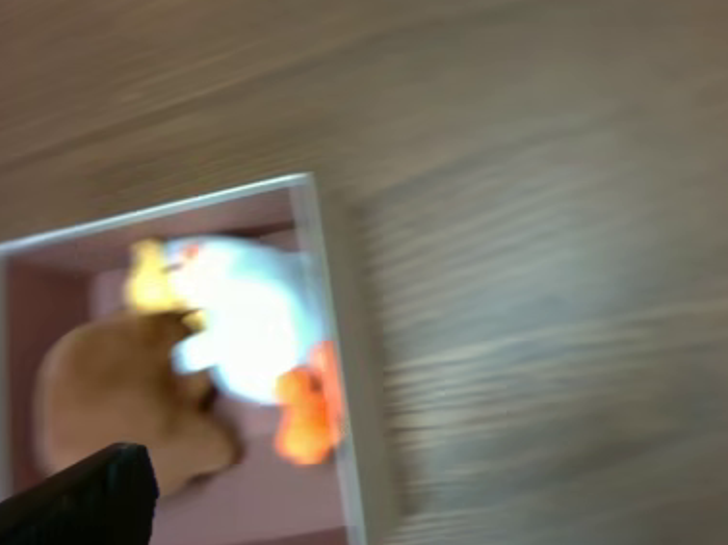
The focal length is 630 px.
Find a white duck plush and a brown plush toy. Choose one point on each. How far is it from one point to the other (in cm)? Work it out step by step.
White duck plush: pixel (245, 282), depth: about 33.5 cm
Brown plush toy: pixel (118, 397), depth: about 33.3 cm
Difference in the image plane: about 9.2 cm
Depth difference = 33.5 - 33.3 = 0.2 cm
Distance = sqrt(difference in the image plane^2 + depth difference^2) = sqrt(9.2^2 + 0.2^2) = 9.2 cm
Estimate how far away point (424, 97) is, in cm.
41.1
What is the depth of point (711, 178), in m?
0.37
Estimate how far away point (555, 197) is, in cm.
38.7
